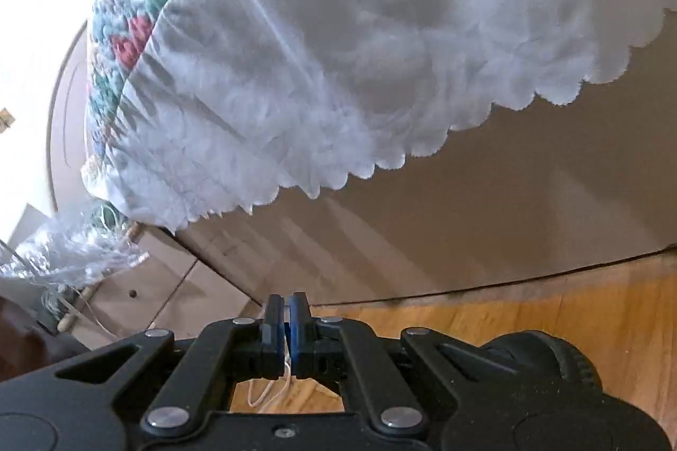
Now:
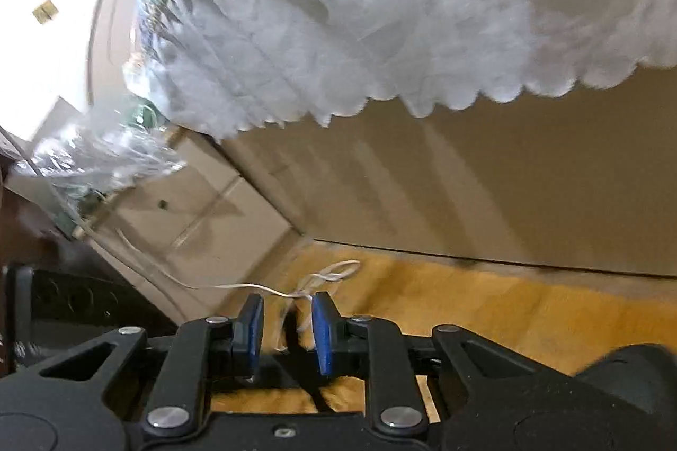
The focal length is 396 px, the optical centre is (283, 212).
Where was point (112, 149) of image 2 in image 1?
[81, 248]
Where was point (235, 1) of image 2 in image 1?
[168, 124]
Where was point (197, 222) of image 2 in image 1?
[166, 305]
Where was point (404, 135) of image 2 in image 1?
[315, 210]
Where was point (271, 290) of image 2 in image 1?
hidden
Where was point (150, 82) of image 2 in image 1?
[107, 185]
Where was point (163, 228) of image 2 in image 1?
[136, 315]
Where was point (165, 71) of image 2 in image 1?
[118, 175]
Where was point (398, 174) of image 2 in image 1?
[320, 240]
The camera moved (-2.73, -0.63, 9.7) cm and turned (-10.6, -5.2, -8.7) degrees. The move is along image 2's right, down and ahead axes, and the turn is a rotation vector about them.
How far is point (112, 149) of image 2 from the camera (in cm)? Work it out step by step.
Same point in image 1: (81, 248)
Lens distortion: too large to triangulate
Depth ~ 77.2 cm
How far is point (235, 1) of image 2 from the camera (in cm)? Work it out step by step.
Same point in image 1: (168, 124)
Lens distortion: too large to triangulate
Depth ~ 31.4 cm
